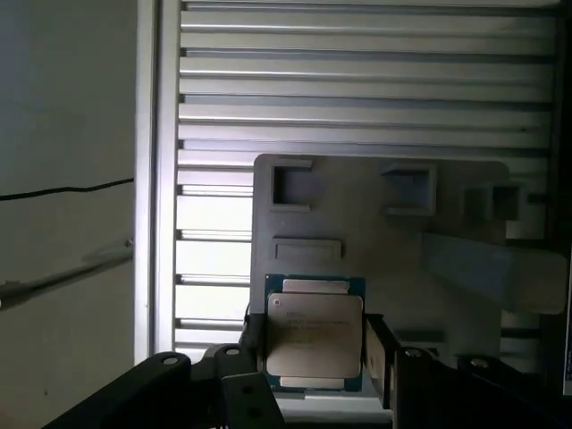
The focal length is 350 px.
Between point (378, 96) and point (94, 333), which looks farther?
point (94, 333)

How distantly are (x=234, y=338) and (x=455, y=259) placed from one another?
0.640ft

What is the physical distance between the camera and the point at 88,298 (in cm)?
117.4

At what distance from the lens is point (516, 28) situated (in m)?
0.298

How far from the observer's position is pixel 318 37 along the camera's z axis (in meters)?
0.302

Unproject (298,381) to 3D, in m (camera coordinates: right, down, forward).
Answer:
(0.005, 0.073, 0.158)

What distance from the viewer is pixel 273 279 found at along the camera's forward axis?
16.2 cm

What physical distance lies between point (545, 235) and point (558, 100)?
0.372 ft

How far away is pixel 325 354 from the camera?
6.17 inches

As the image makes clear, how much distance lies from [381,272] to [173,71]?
0.250m

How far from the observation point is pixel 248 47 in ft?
0.996

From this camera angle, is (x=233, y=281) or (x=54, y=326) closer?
(x=233, y=281)

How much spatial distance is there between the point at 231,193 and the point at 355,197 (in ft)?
0.350

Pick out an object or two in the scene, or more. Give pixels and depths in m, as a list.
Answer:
- grey tray [357, 232]: 0.301 m
- cpu [314, 327]: 0.156 m
- slatted table [357, 89]: 0.303 m

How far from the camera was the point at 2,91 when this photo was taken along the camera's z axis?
1.151m

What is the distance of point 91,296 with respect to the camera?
1174 millimetres

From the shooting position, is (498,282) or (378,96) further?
(378,96)

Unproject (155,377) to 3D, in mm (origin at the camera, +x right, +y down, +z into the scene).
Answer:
(-35, 42, 93)
